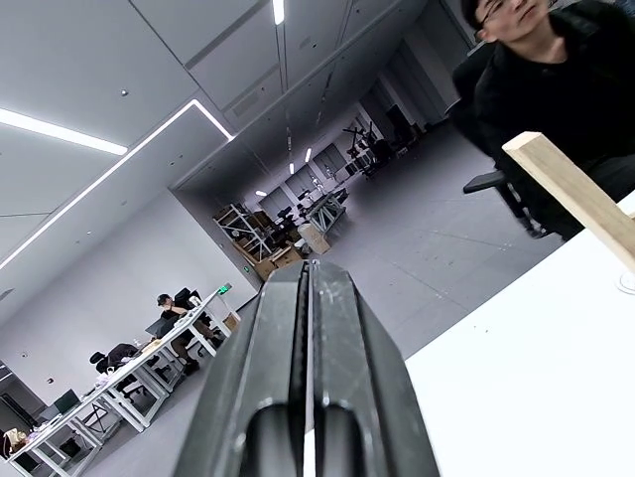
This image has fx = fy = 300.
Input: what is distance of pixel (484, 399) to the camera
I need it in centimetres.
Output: 34.0
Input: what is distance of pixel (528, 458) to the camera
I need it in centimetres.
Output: 26.5
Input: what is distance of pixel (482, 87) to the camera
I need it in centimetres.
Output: 99.2
